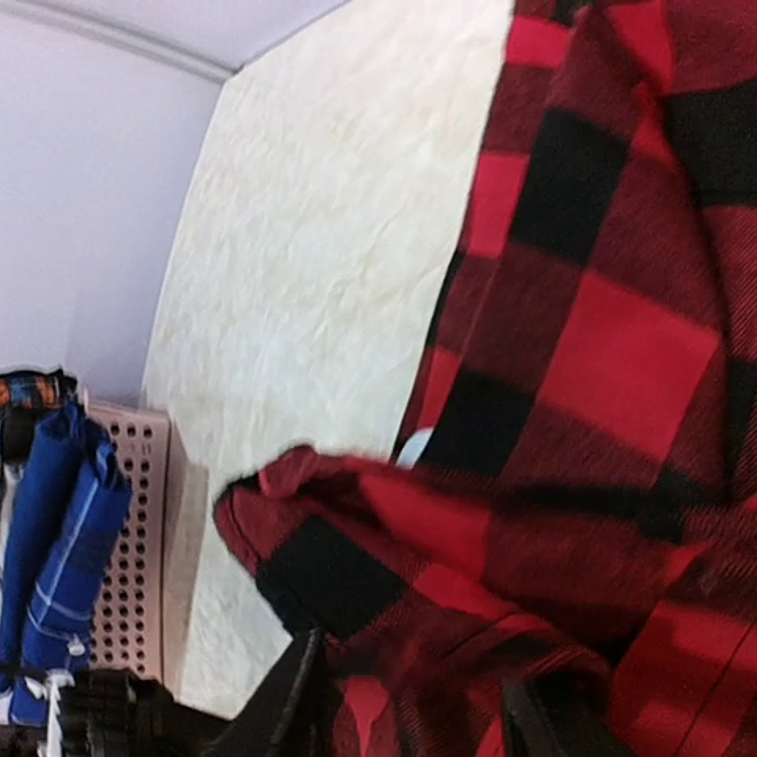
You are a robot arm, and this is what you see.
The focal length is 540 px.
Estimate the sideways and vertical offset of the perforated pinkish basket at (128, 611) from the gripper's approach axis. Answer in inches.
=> Left 9.8 inches and down 10.8 inches
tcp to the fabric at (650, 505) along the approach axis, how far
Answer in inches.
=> 1.0 inches
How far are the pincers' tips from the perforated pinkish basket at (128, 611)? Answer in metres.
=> 0.431 metres
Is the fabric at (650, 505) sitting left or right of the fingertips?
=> Right
